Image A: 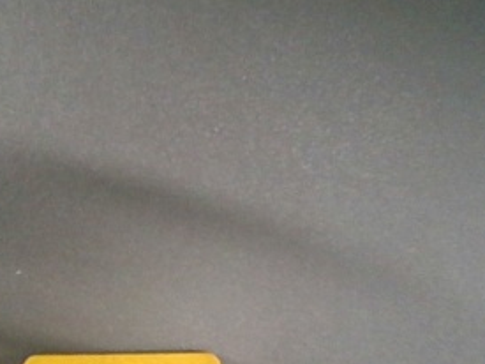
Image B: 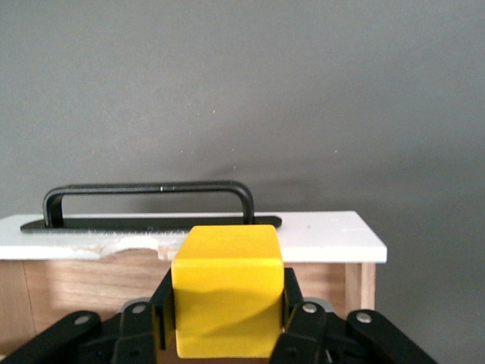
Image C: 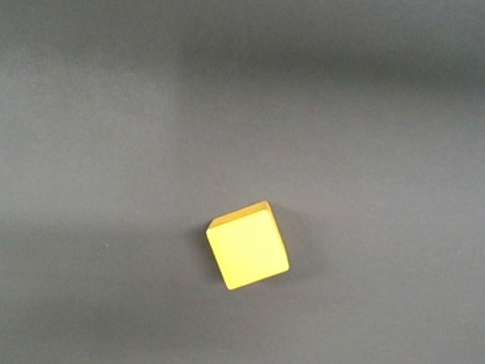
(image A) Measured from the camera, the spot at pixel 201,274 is 0.172m away.
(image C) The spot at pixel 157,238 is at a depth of 0.438m.
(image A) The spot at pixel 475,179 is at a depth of 0.183m.
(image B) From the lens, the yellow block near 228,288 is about 0.130m away.
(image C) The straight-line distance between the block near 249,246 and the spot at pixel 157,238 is 0.094m.
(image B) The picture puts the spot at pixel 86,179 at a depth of 0.380m.
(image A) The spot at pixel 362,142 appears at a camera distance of 0.177m.
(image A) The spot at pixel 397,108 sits 0.179m from the camera.
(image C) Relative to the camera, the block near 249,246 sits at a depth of 0.385m.
